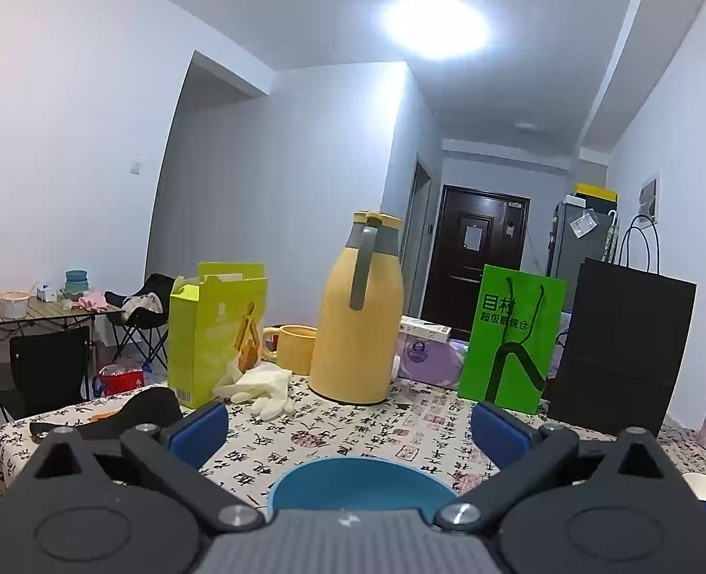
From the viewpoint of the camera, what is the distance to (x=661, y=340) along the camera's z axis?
1.867 ft

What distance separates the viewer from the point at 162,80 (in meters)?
2.408

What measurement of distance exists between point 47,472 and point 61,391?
147.9 cm

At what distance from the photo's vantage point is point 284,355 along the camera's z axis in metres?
0.753

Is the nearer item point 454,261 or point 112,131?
point 112,131

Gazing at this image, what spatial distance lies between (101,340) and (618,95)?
14.259 ft

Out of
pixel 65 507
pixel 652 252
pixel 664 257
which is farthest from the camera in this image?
pixel 652 252

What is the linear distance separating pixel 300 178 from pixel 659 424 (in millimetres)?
3307

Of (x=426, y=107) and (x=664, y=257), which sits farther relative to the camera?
(x=426, y=107)

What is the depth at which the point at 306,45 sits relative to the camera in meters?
3.016

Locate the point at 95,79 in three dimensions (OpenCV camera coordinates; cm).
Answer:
(-173.6, -145.2, 186.6)

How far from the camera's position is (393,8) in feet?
7.469

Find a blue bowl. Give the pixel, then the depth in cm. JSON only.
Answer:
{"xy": [360, 484], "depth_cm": 31.2}

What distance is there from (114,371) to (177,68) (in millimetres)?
2363

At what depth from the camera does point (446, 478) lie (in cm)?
42.3

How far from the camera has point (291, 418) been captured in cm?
53.5

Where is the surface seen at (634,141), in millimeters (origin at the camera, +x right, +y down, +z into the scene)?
(2354, -1265, 2377)

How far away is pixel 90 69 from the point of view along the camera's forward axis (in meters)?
1.797
